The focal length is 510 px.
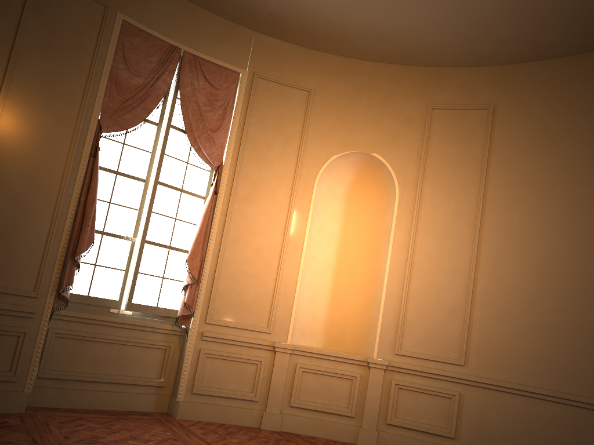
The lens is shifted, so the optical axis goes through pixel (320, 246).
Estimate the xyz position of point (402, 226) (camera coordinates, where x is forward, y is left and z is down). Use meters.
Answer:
(5.66, -0.90, -0.22)

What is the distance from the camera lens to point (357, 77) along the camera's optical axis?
6.01 m

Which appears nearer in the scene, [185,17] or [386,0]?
[386,0]

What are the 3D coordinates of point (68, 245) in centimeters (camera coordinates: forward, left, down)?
(466, 229, -1)

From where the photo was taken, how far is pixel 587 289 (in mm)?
4701

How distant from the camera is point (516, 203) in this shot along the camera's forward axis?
5.27 meters

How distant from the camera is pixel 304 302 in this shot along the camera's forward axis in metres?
5.83

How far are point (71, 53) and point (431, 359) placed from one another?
450 cm

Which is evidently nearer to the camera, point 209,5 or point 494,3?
point 494,3

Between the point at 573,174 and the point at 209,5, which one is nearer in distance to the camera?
the point at 573,174

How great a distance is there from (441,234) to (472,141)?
1.09 meters

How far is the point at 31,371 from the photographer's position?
4.42 m

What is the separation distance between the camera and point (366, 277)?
5.99 metres

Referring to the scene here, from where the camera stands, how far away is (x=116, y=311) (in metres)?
5.07

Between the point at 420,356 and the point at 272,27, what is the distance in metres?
3.91

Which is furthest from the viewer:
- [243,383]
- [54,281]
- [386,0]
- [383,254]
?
[383,254]

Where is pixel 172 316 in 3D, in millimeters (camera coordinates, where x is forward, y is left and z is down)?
(5375, 1548, 731)

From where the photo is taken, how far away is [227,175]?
5.53m

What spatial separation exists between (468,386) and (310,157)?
116 inches

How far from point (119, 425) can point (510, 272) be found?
155 inches

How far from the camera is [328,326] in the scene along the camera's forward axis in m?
5.99

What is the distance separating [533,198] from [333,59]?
275cm

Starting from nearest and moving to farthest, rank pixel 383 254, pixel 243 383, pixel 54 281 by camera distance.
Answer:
1. pixel 54 281
2. pixel 243 383
3. pixel 383 254
